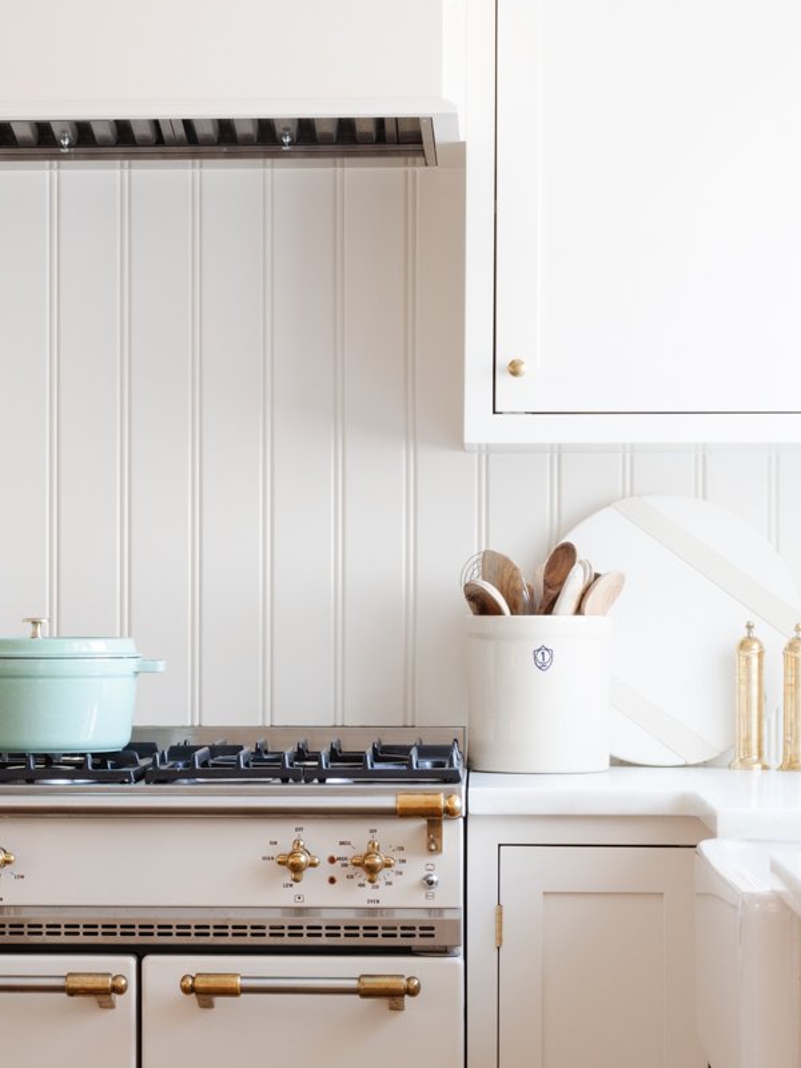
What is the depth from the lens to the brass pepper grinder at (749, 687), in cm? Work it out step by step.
Edge pixels: (749, 623), (749, 770)
True span across the line of sight ≈ 21.8 cm
Span in the image = 770 - 623 = 147 px
Focal length ≈ 2030 px
Depth = focal length · true span / span in the image = 2030 · 21.8 / 147 = 301.0 cm
